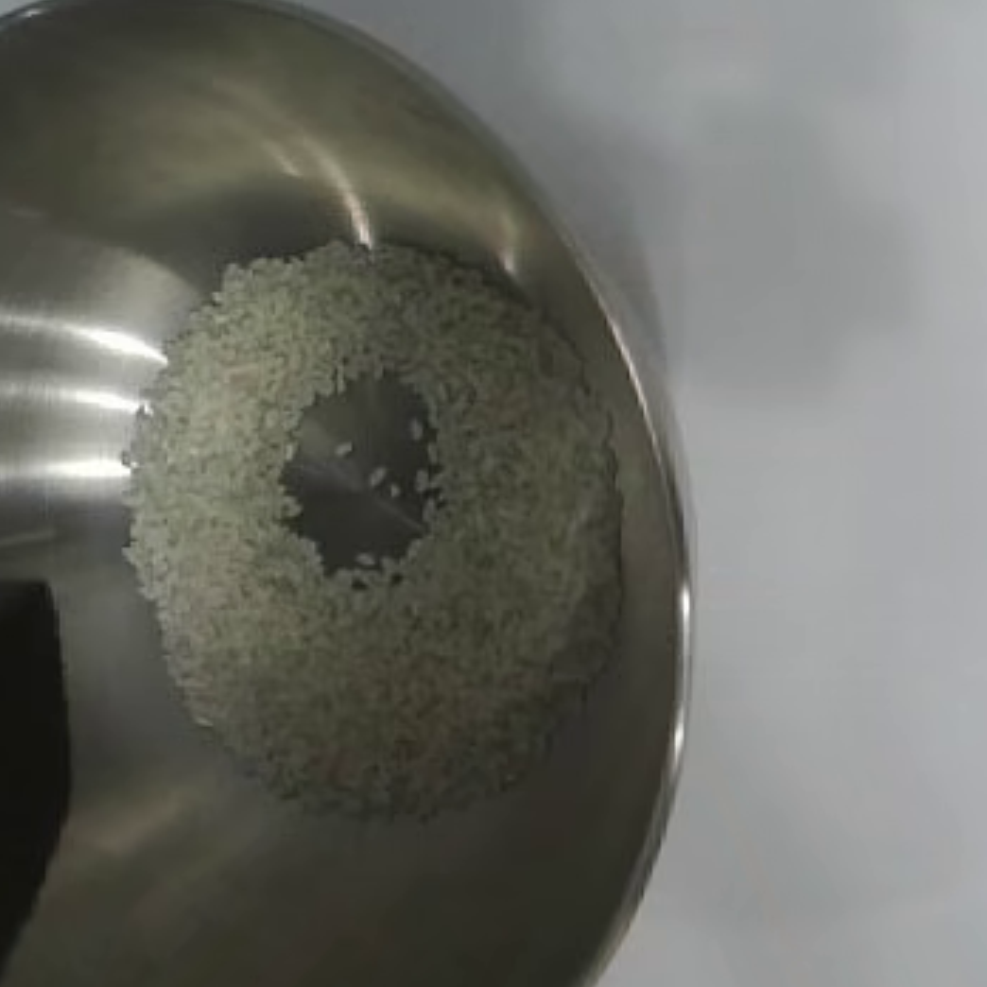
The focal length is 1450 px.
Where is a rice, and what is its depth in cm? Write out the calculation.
Position in the image: (412, 693)
Edges: (374, 251), (374, 815)
Size in pixels = 815 − 251 = 564 px
True size ≈ 11.6 cm
Distance = focal length × true size ÷ size in pixels = 1450 × 11.6 ÷ 564 = 29.8 cm
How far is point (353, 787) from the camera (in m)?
0.30
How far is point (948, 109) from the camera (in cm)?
28.6
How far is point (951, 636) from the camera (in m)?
0.28
